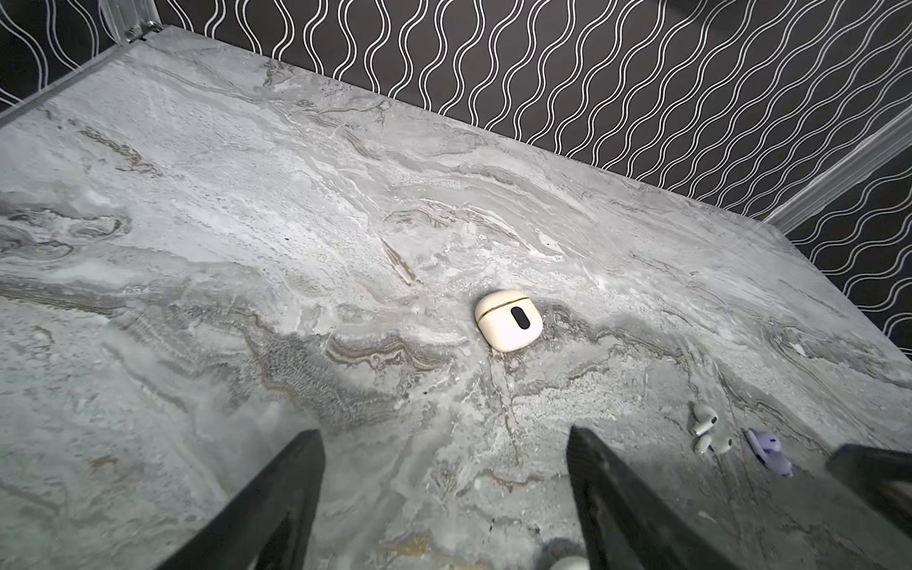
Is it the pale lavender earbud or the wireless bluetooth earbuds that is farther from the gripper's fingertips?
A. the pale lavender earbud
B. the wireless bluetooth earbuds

A.

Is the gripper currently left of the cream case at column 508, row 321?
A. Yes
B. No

A.

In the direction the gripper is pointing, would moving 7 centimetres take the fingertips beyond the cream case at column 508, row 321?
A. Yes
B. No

B.

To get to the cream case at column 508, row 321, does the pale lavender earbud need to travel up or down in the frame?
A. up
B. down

A.

